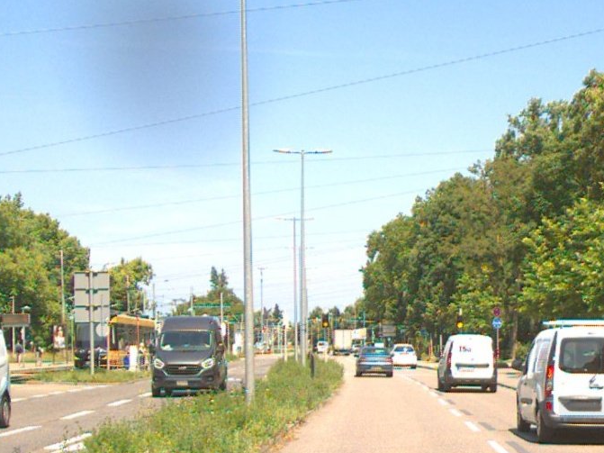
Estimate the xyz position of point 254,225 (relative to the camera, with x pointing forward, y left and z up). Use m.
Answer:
(27.09, 0.87, 0.00)

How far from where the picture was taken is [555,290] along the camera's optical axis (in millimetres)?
58685

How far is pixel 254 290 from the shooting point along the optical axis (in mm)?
27148

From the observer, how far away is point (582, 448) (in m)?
21.1

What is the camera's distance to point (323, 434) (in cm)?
2384

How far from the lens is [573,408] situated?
2137cm

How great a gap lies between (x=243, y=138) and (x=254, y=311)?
305 centimetres

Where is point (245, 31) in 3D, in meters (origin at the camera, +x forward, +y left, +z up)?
(27.47, 1.03, 3.43)

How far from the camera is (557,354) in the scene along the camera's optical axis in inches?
853

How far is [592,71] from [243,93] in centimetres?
3640

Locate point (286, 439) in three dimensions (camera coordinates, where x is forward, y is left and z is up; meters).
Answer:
(22.59, 0.24, -3.17)

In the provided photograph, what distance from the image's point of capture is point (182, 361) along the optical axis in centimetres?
4369

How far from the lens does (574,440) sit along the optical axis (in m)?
22.5

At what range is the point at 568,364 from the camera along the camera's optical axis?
847 inches
